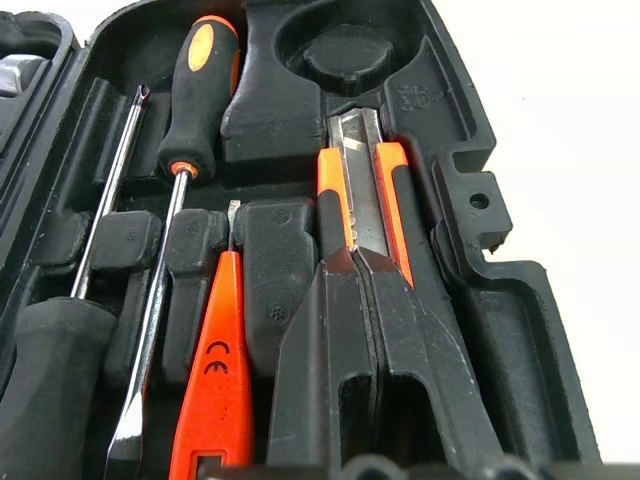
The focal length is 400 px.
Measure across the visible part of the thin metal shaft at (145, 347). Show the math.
Physical span ≈ 8.3 cm
Edges: (123, 460), (181, 171)
Apparent span = √((181 - 123)² + (460 - 171)²) = 295 px
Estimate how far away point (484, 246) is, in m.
0.10
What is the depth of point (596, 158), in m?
0.14
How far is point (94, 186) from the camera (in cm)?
13.3
